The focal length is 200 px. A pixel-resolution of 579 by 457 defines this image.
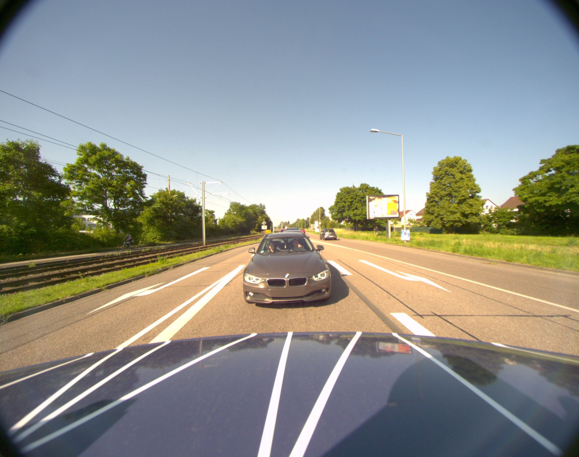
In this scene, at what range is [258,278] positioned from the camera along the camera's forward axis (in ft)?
12.5

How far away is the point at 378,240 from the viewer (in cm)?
2115

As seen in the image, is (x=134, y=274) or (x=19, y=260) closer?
(x=134, y=274)

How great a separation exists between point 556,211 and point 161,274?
44.4m

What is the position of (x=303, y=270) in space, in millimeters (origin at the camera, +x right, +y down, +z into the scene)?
(253, 771, 3961)

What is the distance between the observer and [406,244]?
645 inches

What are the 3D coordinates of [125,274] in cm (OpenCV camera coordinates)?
(-658, 174, 811)

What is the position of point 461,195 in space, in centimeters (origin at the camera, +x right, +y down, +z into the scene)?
(2977, -611, 3541)

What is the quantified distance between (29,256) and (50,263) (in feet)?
15.2

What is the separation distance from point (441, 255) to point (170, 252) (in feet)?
67.7

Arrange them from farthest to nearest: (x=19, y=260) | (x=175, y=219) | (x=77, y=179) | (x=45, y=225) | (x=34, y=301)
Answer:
(x=175, y=219) → (x=77, y=179) → (x=45, y=225) → (x=19, y=260) → (x=34, y=301)

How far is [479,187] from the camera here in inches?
1447

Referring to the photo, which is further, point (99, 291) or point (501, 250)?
point (501, 250)

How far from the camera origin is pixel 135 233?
25843 millimetres

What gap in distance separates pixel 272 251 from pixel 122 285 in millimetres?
5218

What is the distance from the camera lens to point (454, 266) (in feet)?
28.8

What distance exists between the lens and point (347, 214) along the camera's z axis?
5859 cm

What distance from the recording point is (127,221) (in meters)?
24.2

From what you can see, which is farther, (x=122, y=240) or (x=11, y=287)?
(x=122, y=240)

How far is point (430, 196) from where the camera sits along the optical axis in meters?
39.0

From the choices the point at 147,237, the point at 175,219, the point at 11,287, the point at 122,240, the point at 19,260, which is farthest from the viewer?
the point at 175,219

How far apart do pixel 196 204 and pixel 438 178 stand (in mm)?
48969

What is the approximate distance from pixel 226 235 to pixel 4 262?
42290mm
